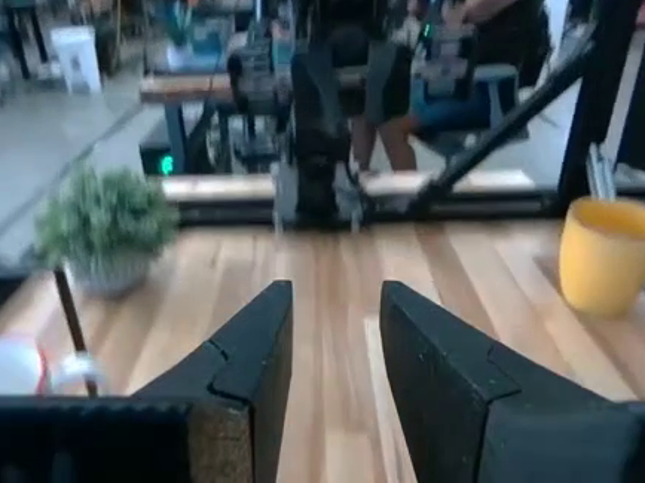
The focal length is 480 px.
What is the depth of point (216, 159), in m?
2.85
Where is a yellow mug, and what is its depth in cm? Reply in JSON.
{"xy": [617, 237], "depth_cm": 44.3}
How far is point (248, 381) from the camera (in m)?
0.06
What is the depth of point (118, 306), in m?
0.55
